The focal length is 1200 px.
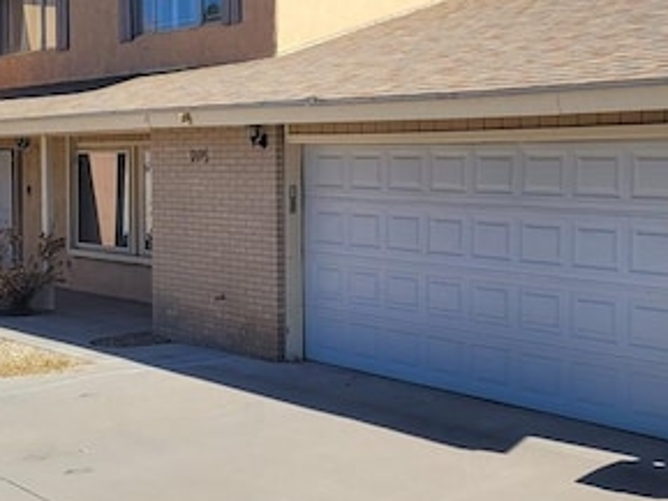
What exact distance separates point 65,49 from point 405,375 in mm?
10253

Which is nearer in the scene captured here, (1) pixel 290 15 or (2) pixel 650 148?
(2) pixel 650 148

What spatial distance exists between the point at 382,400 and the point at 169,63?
7.67 m

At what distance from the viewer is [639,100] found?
784 centimetres

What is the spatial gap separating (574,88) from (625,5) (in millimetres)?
3139

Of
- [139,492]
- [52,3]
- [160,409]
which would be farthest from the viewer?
[52,3]

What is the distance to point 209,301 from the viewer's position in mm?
13466

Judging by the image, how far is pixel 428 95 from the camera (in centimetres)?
944

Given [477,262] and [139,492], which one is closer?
[139,492]

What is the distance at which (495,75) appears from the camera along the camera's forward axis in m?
9.53

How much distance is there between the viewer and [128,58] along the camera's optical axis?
17.5 meters

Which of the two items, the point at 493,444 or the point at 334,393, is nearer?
the point at 493,444

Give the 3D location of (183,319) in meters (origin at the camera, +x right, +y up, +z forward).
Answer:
(-1.71, -0.79, 13.92)

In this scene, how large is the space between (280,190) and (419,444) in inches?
164

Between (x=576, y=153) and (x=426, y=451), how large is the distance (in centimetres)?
269

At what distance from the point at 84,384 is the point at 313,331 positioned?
237 centimetres

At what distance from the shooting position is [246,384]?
11212 mm

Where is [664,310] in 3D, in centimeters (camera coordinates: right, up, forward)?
(243, -44, 872)

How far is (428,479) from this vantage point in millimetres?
7812

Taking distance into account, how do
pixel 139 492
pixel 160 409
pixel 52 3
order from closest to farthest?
pixel 139 492 < pixel 160 409 < pixel 52 3

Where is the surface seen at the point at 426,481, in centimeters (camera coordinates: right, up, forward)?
(60, -148, 776)

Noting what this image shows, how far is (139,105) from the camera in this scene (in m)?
13.6

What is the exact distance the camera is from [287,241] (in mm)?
12279
